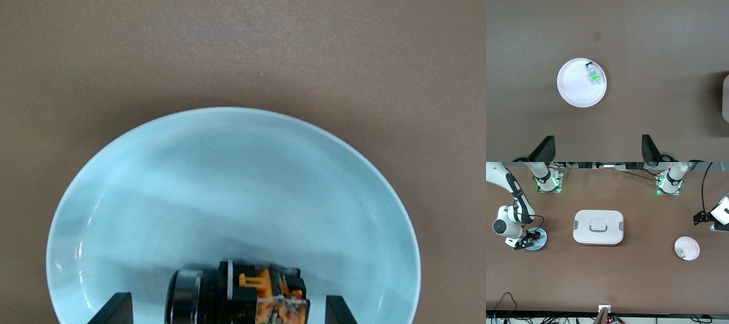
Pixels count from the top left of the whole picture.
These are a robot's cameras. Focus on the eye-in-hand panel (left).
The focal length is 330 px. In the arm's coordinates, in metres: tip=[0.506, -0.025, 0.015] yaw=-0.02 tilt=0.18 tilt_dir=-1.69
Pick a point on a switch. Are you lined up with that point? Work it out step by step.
Switch: pixel (239, 314)
Spot straight below the gripper: (232, 302)
Error right in the picture ≈ 0.005 m
Error up in the picture ≈ 0.003 m
Picture right, in the arm's axes = (cos(yaw), sin(yaw)) = (cos(-0.02), sin(-0.02)) = (1.000, -0.020)
Picture up, in the arm's axes = (-sin(yaw), cos(yaw)) = (0.020, 1.000)
Move = error right × picture right + error up × picture up = 0.005 × (1.000, -0.020) + 0.003 × (0.020, 1.000) = (0.005, 0.003) m
New position = tip + move = (0.506, -0.025) + (0.005, 0.003) = (0.511, -0.022) m
Length of the move = √(0.005² + 0.003²) = 0.006 m
Lined up (within 0.02 m)? 0.006 < 0.02, so yes
